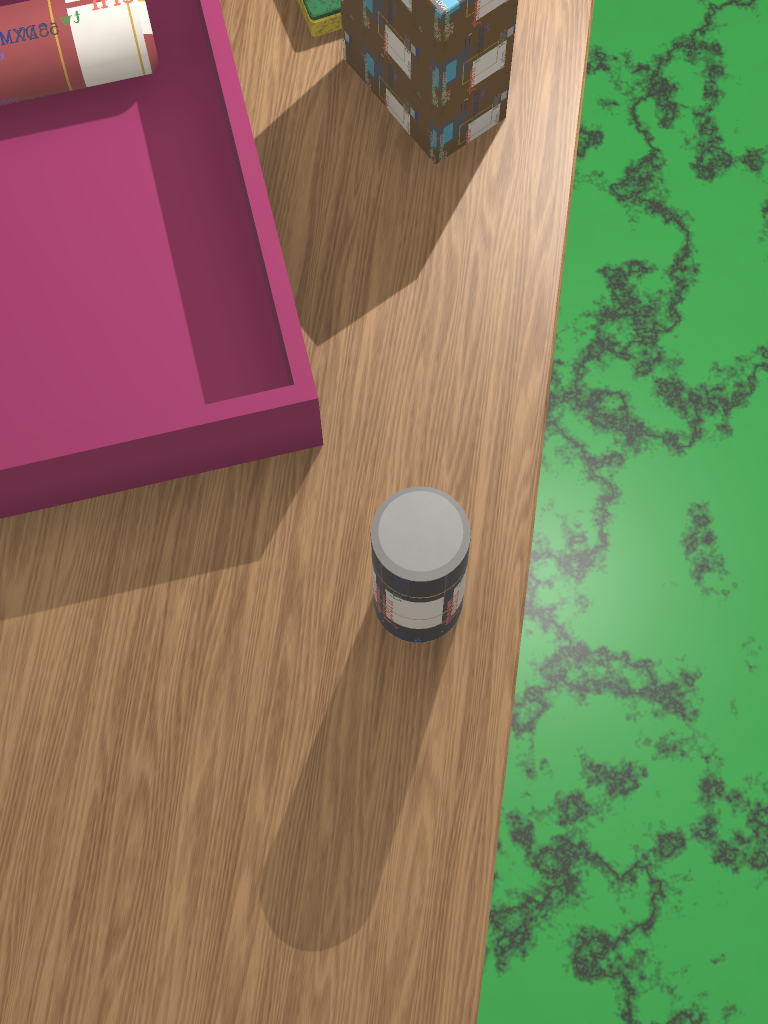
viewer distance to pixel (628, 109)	2.056m
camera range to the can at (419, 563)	0.941m
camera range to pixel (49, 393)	1.116m
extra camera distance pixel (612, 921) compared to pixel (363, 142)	0.582m
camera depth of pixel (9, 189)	1.163m
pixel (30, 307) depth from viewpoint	1.135m
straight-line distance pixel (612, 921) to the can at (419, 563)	0.922m
